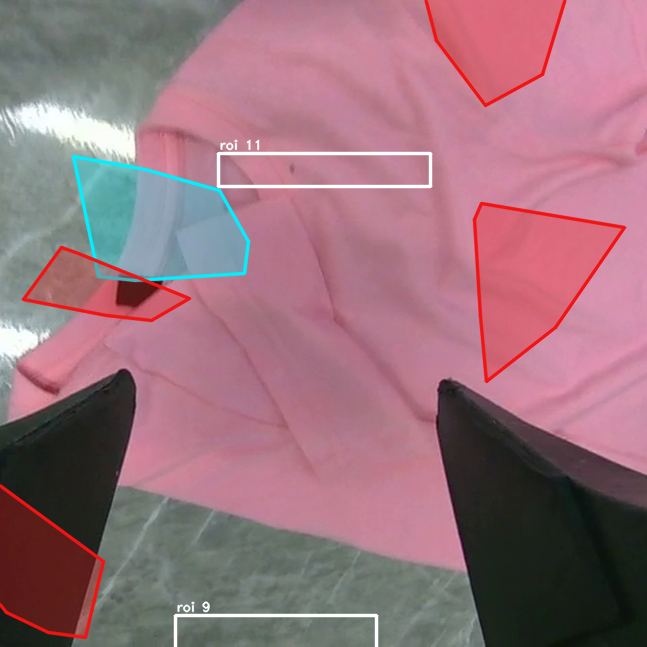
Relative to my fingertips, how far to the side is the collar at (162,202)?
Left by 6.8 centimetres
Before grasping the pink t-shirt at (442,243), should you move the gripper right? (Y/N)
Y
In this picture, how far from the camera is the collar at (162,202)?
Approx. 26.4 centimetres
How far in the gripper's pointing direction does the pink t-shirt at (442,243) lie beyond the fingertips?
Approx. 15.2 centimetres
